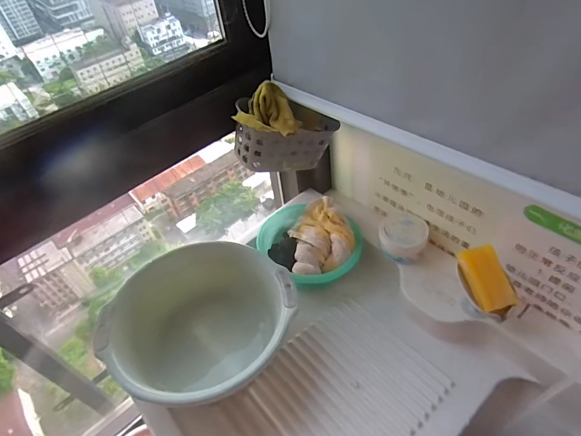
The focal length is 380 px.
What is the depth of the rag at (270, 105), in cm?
65.1
